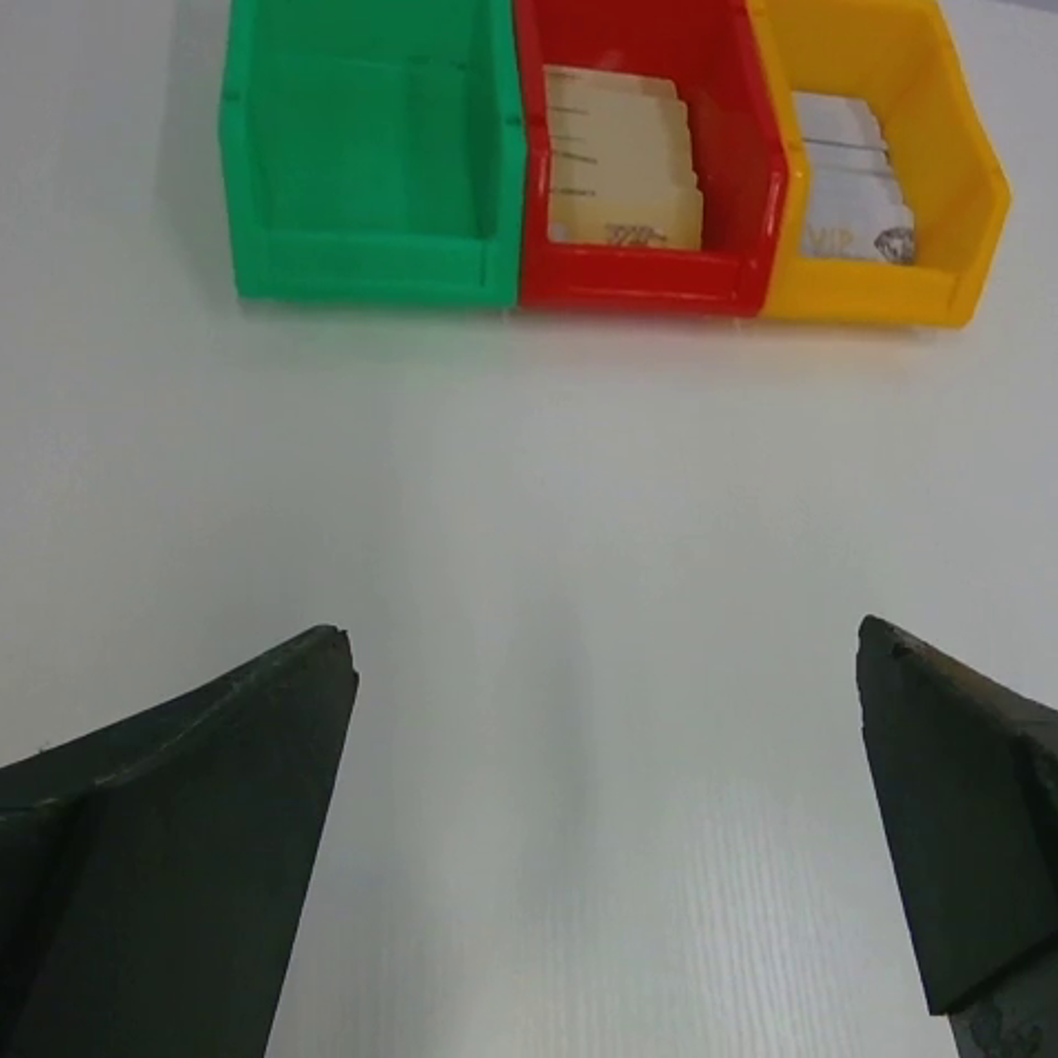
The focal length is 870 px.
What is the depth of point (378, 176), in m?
0.43
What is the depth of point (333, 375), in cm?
38.8
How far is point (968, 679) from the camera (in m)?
0.11
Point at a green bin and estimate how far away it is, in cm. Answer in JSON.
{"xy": [369, 116], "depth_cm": 44.4}
